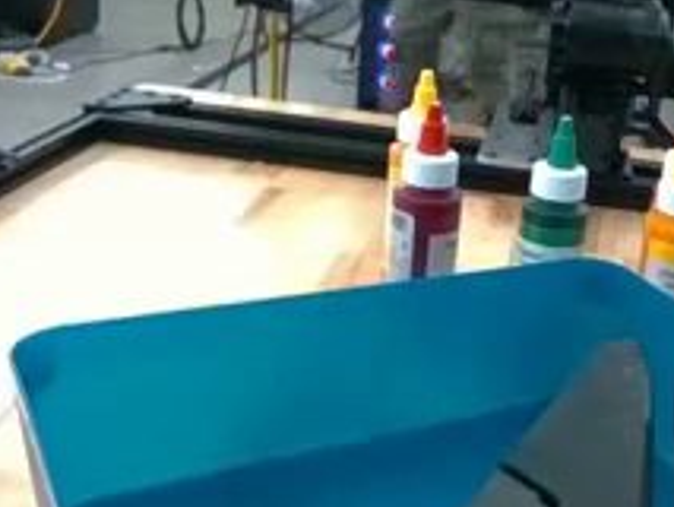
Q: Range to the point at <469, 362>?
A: 46.0 cm.
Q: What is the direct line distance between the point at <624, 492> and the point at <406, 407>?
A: 39.5 cm.
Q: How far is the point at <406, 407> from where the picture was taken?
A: 46.1 cm.
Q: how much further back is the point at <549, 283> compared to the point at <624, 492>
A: 39.1 cm.
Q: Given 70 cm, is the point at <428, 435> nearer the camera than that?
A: Yes.
